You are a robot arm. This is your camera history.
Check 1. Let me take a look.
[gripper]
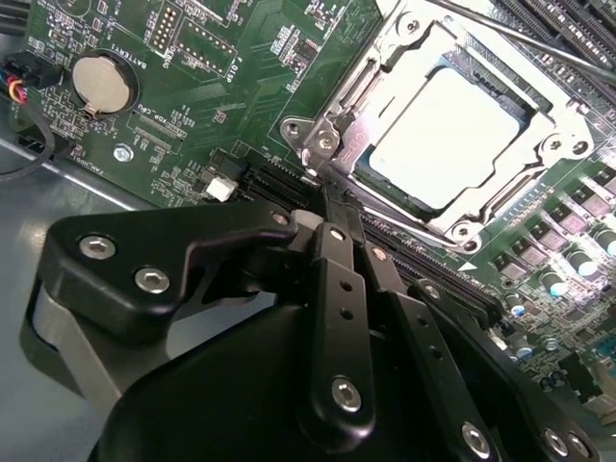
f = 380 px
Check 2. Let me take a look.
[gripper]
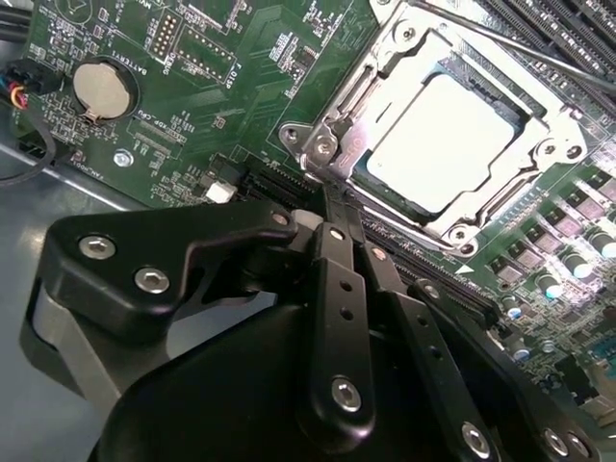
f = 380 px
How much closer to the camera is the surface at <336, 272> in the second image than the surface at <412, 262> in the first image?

0.078 meters

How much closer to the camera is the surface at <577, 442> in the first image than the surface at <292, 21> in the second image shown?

0.047 meters

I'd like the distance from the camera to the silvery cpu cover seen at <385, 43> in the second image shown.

About 0.124 meters

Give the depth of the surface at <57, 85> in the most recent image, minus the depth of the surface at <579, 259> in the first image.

-0.026 meters

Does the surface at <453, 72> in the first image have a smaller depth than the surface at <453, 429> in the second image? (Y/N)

N

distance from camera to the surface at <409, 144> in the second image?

About 0.140 meters

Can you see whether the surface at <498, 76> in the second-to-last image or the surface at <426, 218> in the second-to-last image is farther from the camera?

The surface at <426, 218> in the second-to-last image

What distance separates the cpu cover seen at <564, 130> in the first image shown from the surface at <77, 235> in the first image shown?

About 0.157 meters

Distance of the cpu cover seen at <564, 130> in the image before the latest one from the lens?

About 0.138 meters

